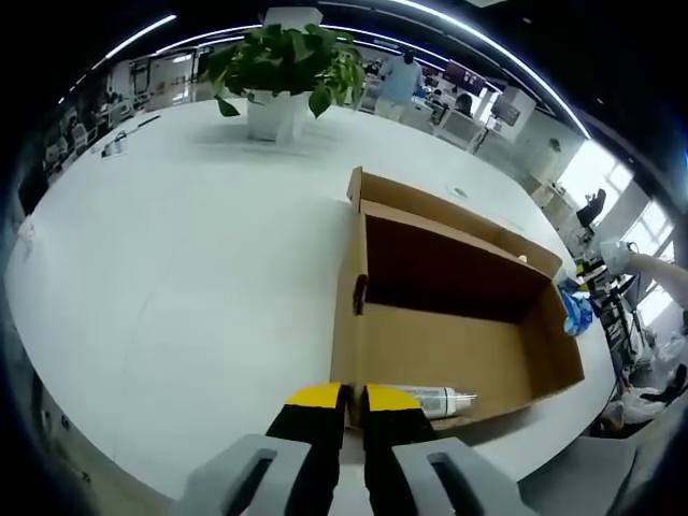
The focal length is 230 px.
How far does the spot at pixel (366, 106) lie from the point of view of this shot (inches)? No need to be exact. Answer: It's roughly 88 in from the lens.
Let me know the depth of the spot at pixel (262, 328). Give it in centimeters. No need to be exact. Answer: Estimated at 19 cm.
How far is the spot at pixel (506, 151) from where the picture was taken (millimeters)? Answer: Roughly 2099 mm.
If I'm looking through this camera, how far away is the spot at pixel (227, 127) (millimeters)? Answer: Approximately 439 mm.
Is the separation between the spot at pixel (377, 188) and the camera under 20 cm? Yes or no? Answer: No.
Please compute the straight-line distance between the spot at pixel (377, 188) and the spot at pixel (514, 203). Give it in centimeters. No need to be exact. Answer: About 67 cm.
